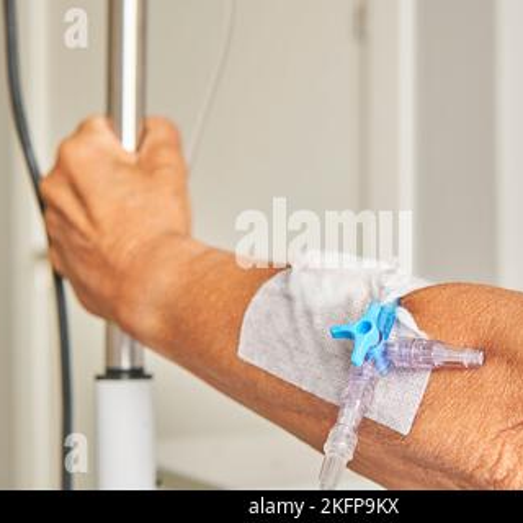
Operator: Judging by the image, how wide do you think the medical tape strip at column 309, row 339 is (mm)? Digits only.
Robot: 69
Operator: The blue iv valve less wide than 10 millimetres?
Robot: no
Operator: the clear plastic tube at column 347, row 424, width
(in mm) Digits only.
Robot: 9
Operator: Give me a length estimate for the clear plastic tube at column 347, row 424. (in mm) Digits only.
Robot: 57
